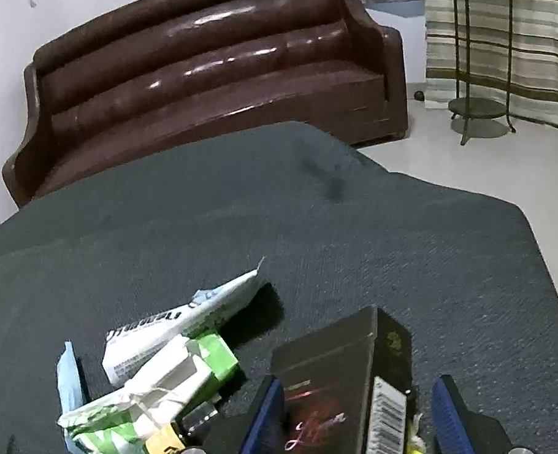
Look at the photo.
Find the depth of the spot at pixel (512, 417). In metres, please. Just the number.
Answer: 0.11
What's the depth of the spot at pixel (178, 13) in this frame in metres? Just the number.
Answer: 1.77
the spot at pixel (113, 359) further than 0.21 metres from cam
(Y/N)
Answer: N
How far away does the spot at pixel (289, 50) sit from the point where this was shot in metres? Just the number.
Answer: 1.79
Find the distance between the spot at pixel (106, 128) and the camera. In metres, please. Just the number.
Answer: 1.84
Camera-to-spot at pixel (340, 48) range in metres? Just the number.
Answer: 1.80
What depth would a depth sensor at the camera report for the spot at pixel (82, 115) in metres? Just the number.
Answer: 1.81
